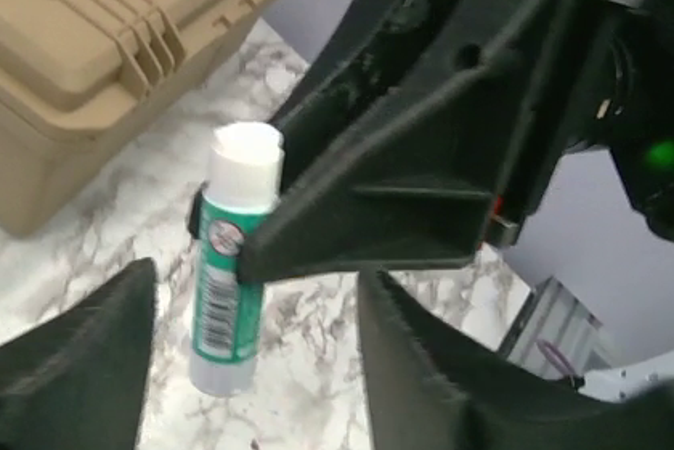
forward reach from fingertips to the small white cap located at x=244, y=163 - 2.2 centimetres
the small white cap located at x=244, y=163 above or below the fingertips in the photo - above
